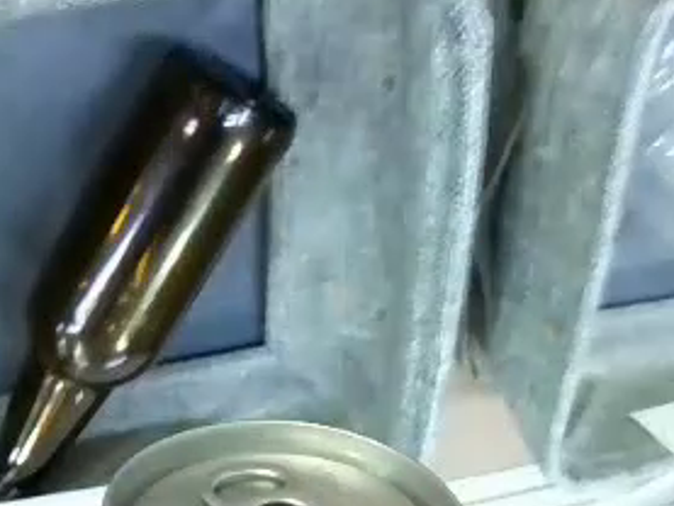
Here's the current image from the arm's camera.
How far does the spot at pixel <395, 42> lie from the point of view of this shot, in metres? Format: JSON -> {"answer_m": 0.28}
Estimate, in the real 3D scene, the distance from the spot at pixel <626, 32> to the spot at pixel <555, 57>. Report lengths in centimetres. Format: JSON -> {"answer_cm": 4}
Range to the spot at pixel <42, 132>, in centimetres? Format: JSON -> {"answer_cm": 31}
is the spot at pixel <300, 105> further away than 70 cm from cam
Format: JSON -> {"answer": false}
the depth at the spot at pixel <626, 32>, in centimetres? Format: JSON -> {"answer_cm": 26}
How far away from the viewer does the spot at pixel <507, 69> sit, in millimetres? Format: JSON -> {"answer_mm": 336}
